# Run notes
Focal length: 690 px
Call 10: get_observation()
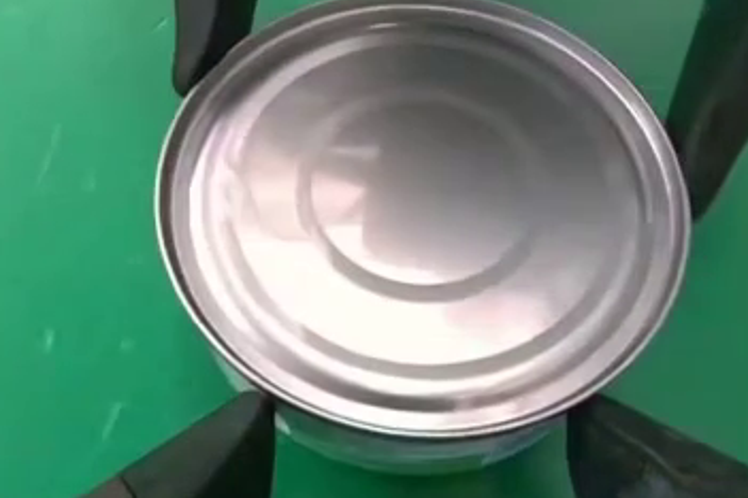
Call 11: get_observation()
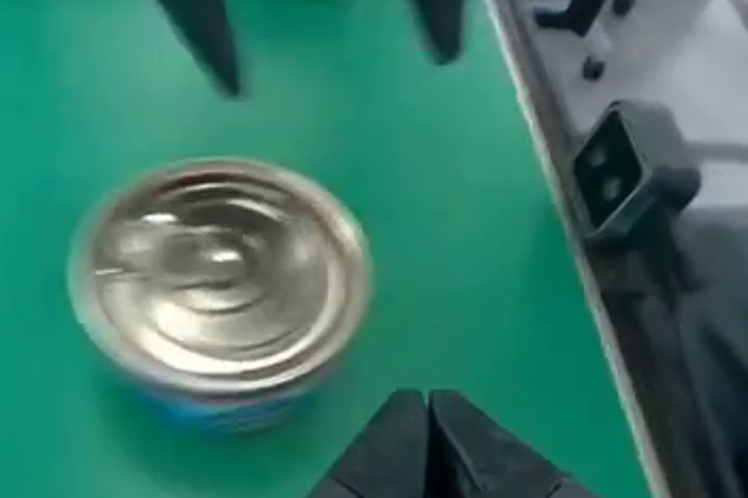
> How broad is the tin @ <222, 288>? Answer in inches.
~3.2 inches
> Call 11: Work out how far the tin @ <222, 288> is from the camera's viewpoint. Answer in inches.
~7.9 inches
